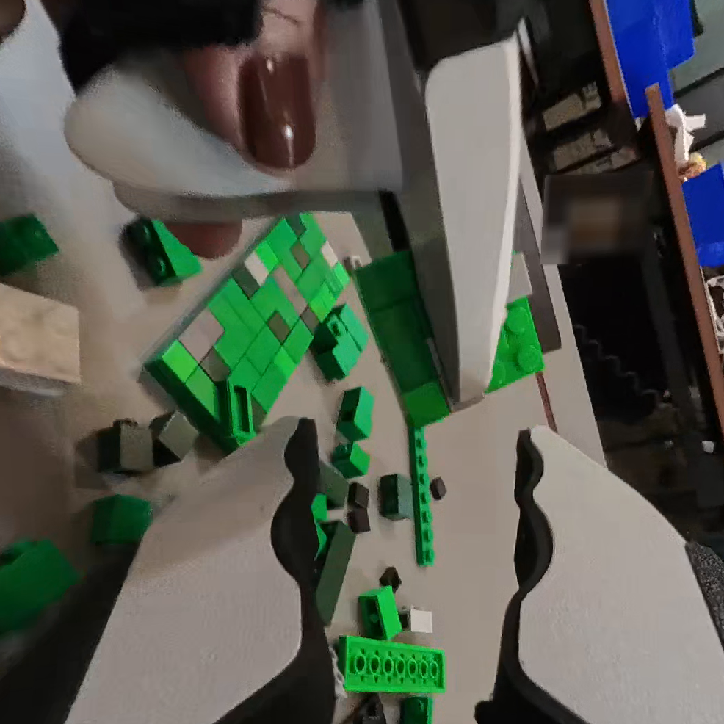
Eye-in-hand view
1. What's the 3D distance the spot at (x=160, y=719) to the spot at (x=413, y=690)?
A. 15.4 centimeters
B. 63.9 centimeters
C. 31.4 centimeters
A
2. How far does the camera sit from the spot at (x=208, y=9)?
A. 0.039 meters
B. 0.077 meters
B
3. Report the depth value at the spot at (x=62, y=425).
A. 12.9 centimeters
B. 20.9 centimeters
A
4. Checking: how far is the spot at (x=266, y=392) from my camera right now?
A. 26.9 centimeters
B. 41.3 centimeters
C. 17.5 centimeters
C
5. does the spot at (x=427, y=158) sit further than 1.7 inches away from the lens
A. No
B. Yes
B
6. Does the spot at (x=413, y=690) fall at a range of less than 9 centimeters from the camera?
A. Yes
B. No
B
